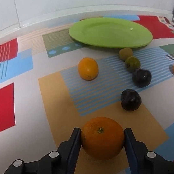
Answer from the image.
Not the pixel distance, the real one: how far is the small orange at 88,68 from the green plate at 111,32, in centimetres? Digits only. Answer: 19.6
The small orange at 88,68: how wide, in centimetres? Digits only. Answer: 3.2
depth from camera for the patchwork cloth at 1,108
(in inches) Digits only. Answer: 6.1
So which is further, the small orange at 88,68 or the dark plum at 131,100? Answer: small orange
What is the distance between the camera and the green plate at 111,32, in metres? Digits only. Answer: 0.310
